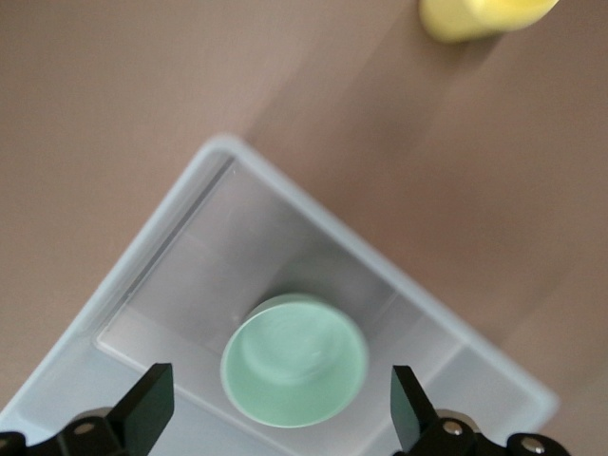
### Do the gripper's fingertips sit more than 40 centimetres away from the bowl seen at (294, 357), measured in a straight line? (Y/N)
N

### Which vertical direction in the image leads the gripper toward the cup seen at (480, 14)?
up

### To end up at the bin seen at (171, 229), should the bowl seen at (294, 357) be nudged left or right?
left

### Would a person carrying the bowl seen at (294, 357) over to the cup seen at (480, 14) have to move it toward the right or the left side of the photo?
right

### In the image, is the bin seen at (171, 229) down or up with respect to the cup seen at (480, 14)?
down

